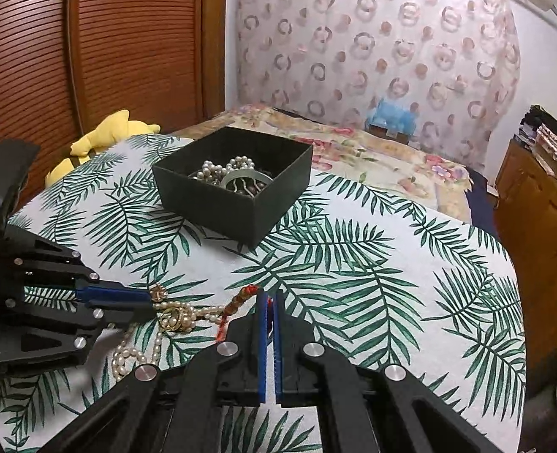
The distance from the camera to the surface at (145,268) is 214 mm.
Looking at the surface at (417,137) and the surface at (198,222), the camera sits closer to the surface at (198,222).
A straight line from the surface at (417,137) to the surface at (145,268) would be 2085 mm long.
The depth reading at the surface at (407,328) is 179 mm.
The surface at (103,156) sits 396 mm from the camera.
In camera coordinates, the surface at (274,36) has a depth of 1749 mm.
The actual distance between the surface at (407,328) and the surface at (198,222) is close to 221 mm.
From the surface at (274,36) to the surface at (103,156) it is 2004 mm.
